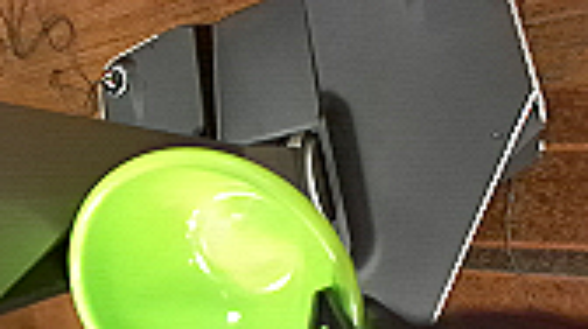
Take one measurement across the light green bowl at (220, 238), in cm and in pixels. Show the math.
True size ≈ 10.5 cm
Edges: (71, 238), (337, 238)
Size in pixels = 337 - 71 = 266 px
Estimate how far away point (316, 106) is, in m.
0.440
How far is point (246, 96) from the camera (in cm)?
50.5
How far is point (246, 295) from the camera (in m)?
0.163
